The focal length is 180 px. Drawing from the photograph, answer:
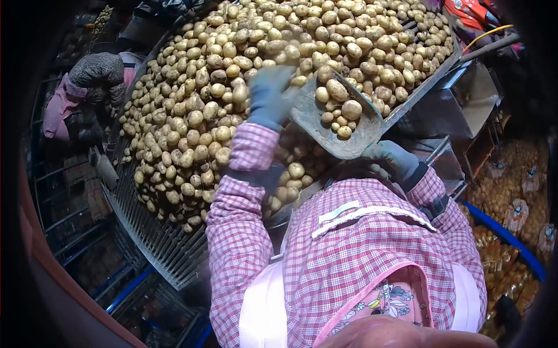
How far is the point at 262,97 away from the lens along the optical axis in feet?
1.075

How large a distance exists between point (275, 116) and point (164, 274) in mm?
1275

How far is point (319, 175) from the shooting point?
531 mm

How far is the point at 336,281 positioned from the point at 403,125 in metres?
1.323

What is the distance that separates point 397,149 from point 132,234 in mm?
1507

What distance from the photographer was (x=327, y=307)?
0.485 ft

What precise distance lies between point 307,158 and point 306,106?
158mm

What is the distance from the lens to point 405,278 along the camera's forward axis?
0.152 m

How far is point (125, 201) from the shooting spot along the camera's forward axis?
80.3 cm

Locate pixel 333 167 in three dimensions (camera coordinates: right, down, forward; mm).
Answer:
(132, -50, 517)

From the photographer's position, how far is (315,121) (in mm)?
459

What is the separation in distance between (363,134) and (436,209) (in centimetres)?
27.0

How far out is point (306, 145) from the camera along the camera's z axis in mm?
523

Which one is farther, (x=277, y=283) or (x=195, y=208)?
(x=195, y=208)

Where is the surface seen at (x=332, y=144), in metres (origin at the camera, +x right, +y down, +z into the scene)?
(0.112, -0.104, 0.447)

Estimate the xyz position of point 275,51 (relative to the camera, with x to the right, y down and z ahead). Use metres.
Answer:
(-0.041, -0.405, 0.433)

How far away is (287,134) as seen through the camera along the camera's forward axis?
53.6 cm

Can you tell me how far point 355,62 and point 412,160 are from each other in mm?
369

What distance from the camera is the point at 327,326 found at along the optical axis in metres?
0.126
